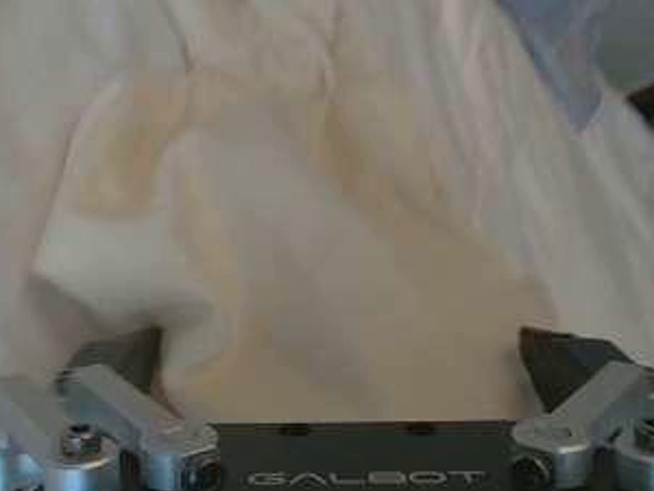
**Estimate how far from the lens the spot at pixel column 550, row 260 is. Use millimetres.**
Approx. 653 mm.

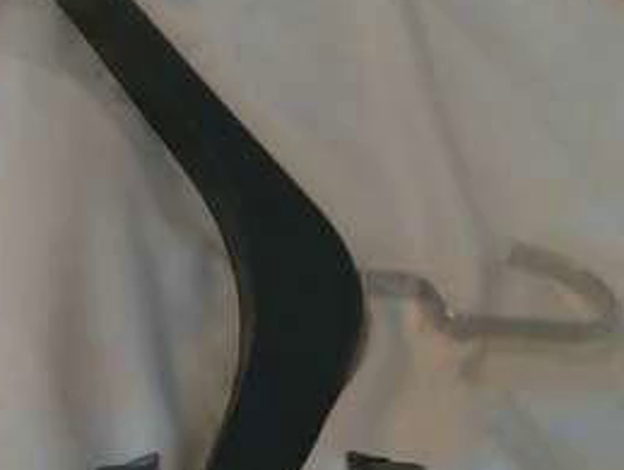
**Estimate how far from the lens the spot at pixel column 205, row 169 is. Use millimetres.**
Approx. 319 mm.

